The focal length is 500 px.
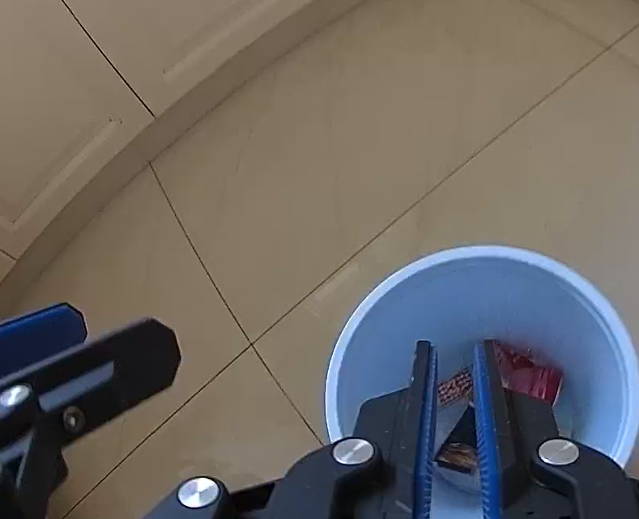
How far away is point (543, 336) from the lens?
466 millimetres

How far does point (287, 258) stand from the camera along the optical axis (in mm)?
770

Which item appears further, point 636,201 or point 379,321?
point 636,201

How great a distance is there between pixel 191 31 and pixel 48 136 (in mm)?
322

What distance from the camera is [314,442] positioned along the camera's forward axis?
2.090 feet

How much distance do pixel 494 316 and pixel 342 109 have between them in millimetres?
519

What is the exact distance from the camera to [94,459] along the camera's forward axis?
758 millimetres

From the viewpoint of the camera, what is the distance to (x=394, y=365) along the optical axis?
0.464 m

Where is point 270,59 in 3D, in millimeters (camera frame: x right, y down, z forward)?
(-116, -404, 976)

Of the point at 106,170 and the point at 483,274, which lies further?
the point at 106,170

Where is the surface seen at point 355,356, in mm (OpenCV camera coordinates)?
(28, 80, 408)

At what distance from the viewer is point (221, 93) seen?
0.971 m

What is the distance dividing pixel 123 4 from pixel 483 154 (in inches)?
25.59

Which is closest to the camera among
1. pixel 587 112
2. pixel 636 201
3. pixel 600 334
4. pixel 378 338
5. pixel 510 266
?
pixel 600 334

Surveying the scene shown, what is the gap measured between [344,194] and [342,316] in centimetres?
19.8

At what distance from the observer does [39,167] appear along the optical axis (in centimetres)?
83.0

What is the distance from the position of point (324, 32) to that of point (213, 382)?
71.6 cm

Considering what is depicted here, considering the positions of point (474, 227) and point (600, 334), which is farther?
point (474, 227)

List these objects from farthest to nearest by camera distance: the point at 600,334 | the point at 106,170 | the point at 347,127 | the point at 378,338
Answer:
the point at 106,170 > the point at 347,127 > the point at 378,338 > the point at 600,334

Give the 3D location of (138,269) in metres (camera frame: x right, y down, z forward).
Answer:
(-0.336, 0.021, 0.880)

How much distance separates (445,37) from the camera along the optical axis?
85.9cm

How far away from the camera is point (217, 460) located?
2.224ft

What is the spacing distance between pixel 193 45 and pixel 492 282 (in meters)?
0.713
